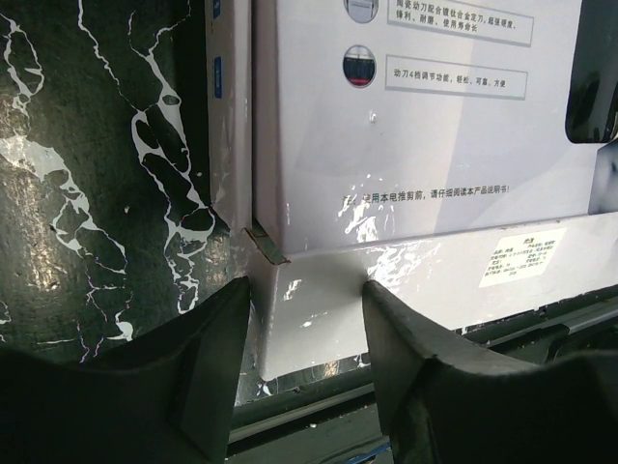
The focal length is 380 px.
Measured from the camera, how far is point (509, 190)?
0.164m

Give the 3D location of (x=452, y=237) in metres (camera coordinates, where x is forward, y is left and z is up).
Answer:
(0.155, -0.059, -0.001)

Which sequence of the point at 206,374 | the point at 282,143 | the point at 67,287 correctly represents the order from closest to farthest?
the point at 206,374, the point at 282,143, the point at 67,287

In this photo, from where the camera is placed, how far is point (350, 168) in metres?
0.127

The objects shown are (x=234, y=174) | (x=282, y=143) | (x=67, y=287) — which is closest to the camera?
(x=282, y=143)

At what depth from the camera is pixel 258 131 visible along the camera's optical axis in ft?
0.423

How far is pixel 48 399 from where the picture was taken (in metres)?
0.040

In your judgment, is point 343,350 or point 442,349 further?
point 343,350

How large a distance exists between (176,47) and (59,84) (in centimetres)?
5.1

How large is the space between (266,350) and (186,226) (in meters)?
0.090

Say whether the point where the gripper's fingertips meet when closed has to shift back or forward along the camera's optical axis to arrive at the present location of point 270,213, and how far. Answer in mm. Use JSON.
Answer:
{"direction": "back", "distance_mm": 20}

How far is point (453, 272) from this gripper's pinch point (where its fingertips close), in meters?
0.068

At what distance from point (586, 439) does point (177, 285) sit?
0.201m

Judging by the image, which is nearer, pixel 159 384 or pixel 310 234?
pixel 159 384

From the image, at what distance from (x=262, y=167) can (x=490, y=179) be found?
9.6cm

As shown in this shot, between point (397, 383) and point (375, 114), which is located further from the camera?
point (375, 114)

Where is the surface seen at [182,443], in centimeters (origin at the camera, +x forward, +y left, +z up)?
(7.4, 2.5, -4.1)

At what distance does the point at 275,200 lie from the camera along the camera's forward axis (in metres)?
0.123

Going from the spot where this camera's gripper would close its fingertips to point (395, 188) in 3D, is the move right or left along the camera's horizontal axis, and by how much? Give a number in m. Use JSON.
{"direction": "right", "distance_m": 0.033}

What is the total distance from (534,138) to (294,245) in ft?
0.391

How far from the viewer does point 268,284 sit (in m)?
0.131

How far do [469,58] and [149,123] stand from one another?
141mm

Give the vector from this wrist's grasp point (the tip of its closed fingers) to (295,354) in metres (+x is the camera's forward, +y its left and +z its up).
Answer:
(0.001, 0.004, -0.028)

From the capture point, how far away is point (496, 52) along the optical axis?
0.472 ft

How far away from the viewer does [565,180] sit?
18.0 centimetres

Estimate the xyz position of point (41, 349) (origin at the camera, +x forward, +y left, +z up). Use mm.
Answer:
(189, 137, -58)

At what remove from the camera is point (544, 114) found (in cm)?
16.3
